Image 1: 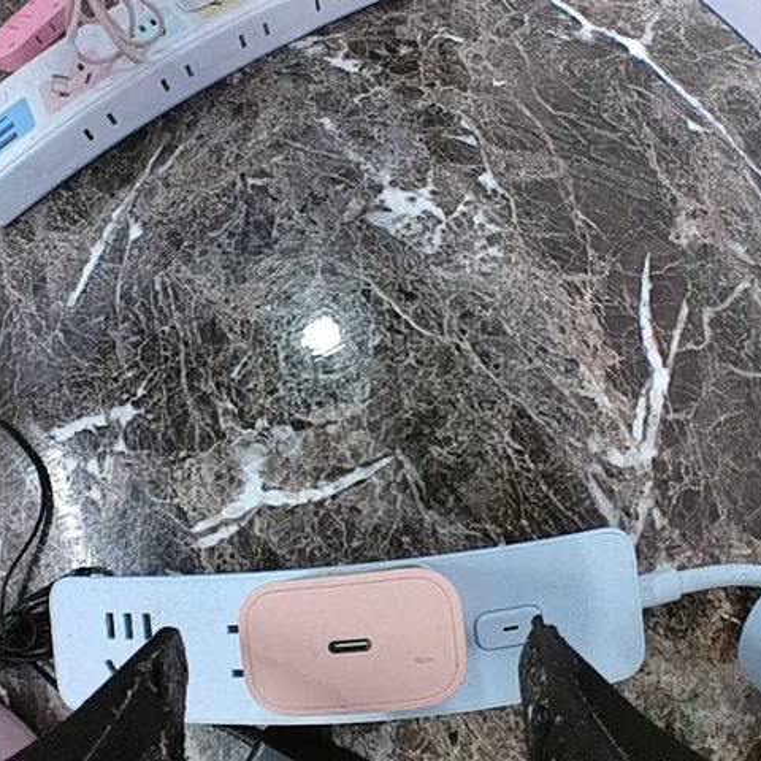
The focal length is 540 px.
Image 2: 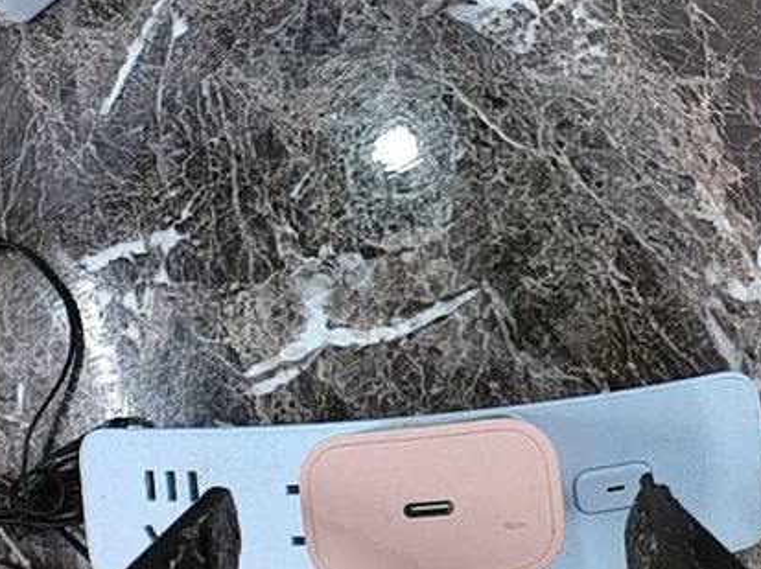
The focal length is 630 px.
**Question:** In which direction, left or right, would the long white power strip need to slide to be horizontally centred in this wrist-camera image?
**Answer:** left

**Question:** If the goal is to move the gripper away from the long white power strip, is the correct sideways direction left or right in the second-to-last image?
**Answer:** left

